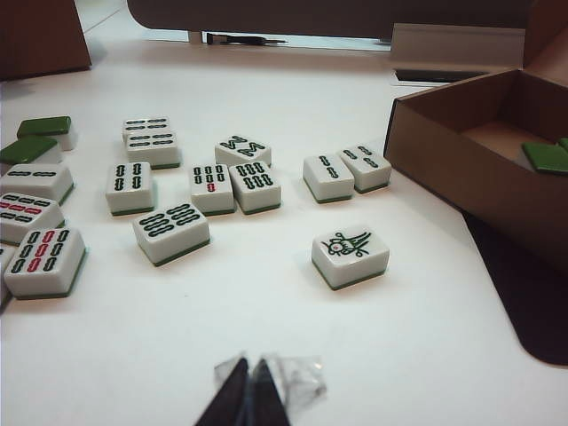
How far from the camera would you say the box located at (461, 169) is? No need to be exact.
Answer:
13 in
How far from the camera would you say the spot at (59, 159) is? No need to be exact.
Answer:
15 in
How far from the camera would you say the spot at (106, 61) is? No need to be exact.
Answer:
24 in
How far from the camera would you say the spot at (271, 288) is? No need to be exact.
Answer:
10 in
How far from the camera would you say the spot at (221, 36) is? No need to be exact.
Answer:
27 in
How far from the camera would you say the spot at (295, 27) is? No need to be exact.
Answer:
26 in
